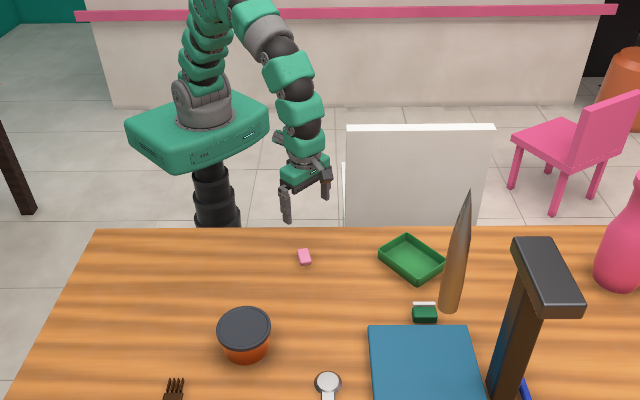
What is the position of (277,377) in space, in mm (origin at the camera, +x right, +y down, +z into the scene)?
(-79, 332, 976)

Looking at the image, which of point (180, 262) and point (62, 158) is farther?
point (62, 158)

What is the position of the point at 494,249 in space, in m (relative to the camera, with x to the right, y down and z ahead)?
(0.417, 0.118, 1.249)

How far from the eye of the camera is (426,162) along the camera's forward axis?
1600mm

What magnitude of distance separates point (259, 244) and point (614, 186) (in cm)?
226.6

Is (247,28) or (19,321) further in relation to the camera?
(19,321)

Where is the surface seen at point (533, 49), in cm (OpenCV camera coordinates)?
(134.1, -94.5, 328.2)

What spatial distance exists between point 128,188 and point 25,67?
7.028ft

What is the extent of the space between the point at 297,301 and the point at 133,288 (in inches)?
14.55

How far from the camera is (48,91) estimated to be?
3804 mm

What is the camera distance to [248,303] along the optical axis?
1.124 m

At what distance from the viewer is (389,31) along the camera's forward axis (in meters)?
3.219

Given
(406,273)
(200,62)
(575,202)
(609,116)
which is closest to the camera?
(406,273)

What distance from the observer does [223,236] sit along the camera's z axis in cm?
130.2

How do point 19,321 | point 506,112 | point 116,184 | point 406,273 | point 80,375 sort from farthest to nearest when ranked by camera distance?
point 506,112 → point 116,184 → point 19,321 → point 406,273 → point 80,375

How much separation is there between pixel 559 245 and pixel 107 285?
1.060m

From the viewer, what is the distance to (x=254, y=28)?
39.78 inches

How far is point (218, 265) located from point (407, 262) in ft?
1.444

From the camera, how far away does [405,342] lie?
101.3 cm

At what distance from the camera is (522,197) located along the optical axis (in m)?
2.694

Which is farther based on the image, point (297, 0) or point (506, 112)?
point (506, 112)

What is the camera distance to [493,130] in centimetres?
153.2

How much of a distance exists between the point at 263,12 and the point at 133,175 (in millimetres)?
2117
